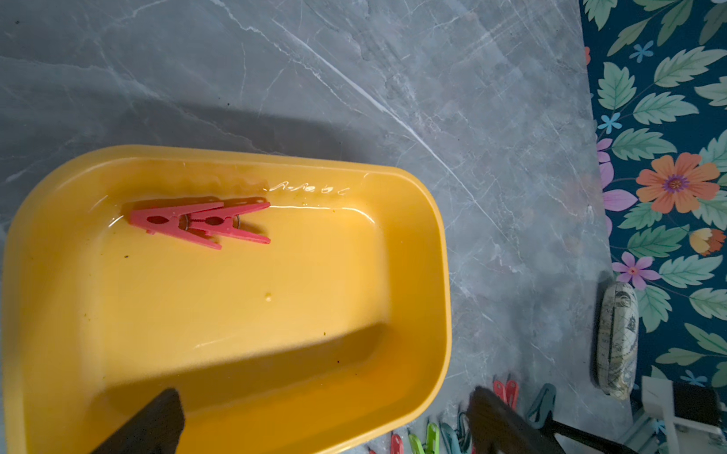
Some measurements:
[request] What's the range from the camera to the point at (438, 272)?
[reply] Approximately 232 millimetres.
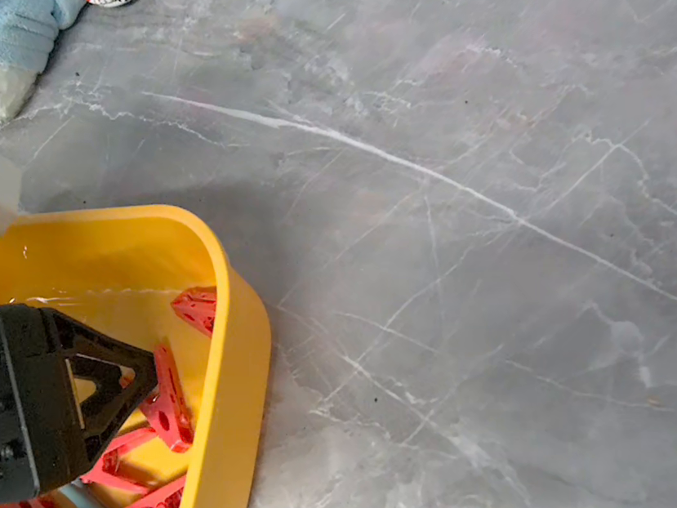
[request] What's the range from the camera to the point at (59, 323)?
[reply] Approximately 199 millimetres.
